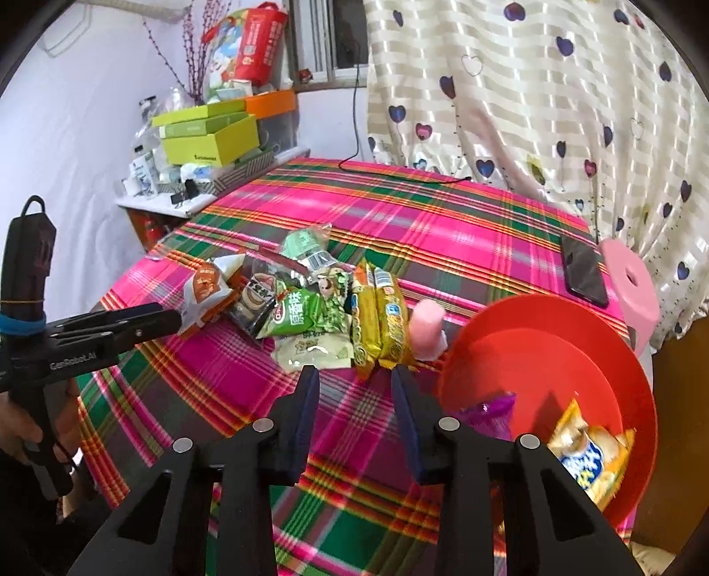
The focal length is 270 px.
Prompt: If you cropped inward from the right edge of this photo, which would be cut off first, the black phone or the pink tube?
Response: The black phone.

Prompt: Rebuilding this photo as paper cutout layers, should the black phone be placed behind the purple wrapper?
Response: Yes.

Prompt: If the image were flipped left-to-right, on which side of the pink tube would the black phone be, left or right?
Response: Left.

